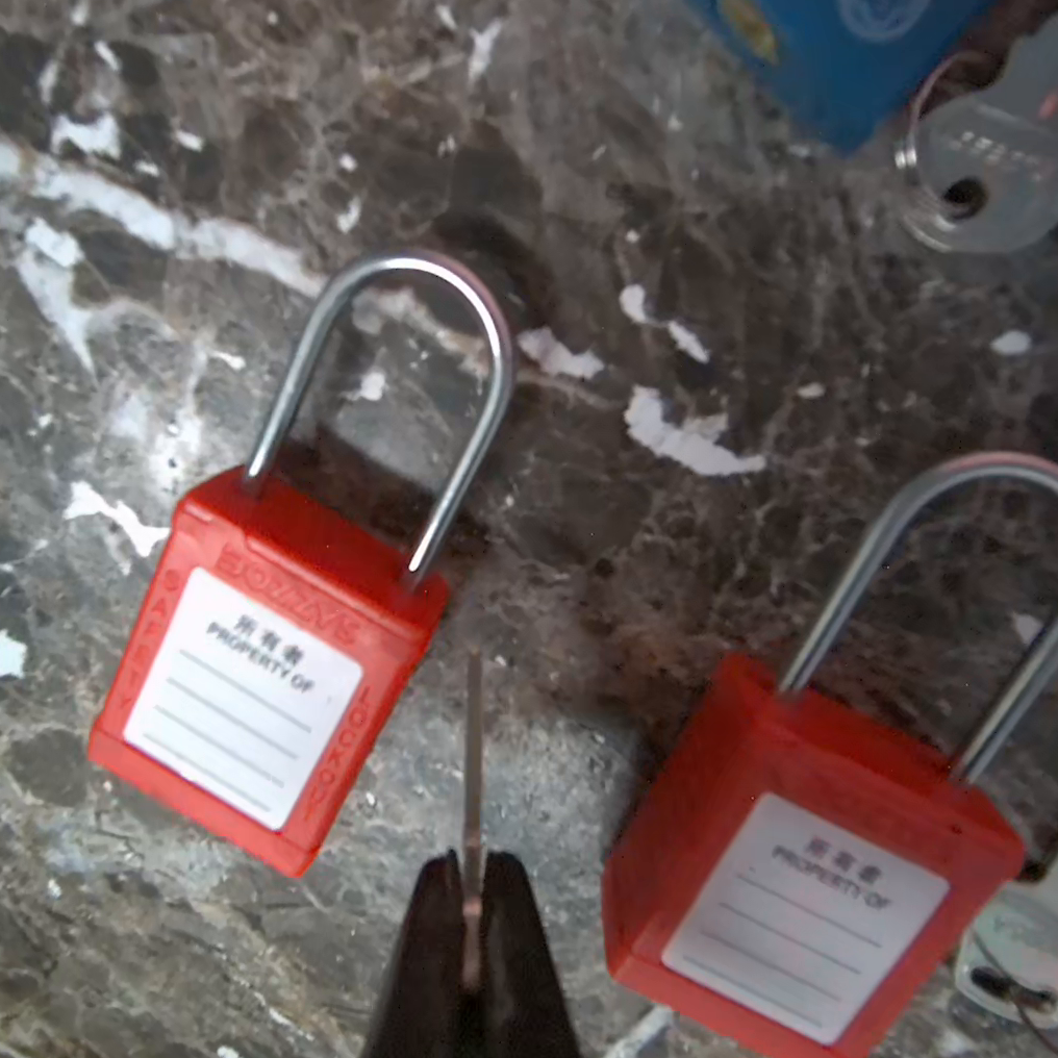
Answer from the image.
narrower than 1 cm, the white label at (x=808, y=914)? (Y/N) N
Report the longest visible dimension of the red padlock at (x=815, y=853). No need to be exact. 9 cm.
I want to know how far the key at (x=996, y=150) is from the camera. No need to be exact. It's 9 cm away.
